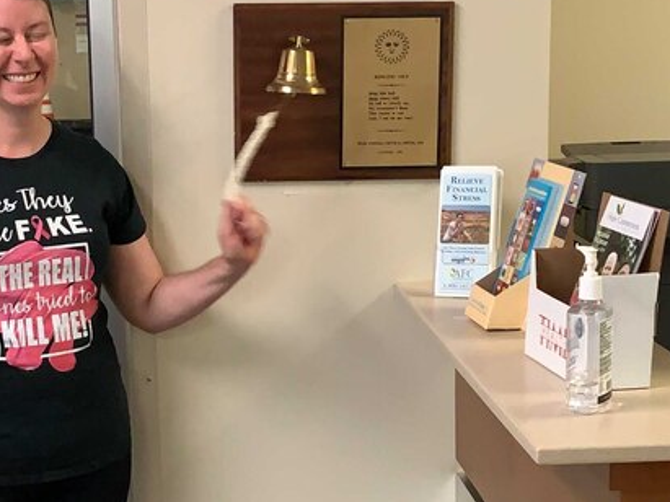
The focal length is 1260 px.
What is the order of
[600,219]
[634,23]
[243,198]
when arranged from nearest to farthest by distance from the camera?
[600,219]
[243,198]
[634,23]

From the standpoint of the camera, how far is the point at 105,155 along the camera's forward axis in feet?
6.77

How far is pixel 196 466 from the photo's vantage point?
2.31 m

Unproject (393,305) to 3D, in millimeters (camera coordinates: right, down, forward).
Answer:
(105, 100, 2311)

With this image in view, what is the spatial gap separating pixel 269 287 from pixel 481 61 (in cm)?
55

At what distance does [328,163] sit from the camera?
88.2 inches

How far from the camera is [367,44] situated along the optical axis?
2.20 meters

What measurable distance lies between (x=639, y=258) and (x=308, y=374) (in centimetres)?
80

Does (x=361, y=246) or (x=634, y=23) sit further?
(x=634, y=23)

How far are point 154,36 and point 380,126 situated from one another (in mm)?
424

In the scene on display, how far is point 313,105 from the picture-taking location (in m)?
2.21

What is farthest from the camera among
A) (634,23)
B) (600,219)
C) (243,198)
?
(634,23)

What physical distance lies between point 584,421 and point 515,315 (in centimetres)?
40

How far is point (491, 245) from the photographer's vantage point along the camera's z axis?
84.5 inches

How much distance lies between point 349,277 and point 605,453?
34.9 inches

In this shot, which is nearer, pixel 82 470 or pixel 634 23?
pixel 82 470

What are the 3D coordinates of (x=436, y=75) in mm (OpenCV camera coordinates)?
(173, -304, 2226)

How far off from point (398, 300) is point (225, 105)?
18.6 inches

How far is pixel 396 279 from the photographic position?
2.30 m

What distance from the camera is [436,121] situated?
2242 mm

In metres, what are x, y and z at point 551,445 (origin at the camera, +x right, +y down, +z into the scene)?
(0.25, 0.22, 1.47)

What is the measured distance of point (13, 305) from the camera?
1.91 meters

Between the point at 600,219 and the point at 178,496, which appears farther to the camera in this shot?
the point at 178,496
